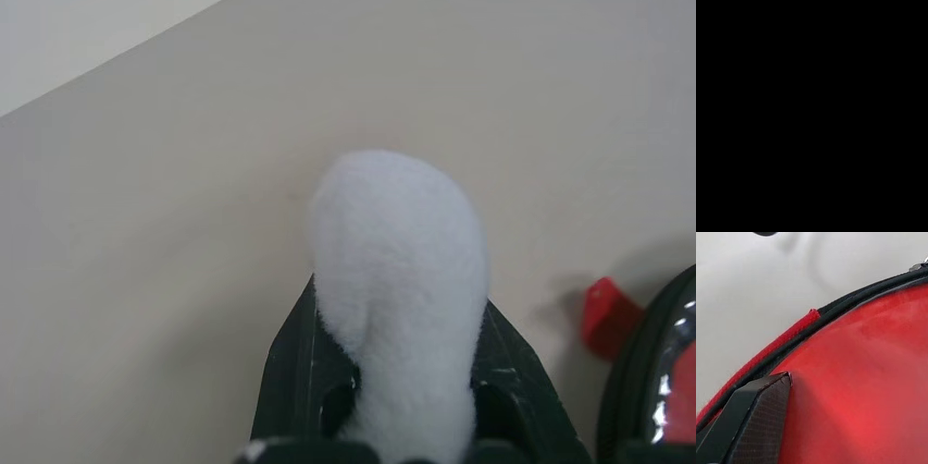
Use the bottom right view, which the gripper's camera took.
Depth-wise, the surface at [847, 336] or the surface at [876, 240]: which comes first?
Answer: the surface at [847, 336]
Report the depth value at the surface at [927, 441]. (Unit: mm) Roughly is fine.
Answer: around 89 millimetres
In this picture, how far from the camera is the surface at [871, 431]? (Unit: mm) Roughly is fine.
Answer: around 93 millimetres
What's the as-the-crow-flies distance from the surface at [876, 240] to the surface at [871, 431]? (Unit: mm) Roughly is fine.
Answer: around 102 millimetres
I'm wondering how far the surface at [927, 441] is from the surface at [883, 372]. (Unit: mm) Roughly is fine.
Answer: around 27 millimetres
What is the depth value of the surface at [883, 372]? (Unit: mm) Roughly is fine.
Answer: around 102 millimetres
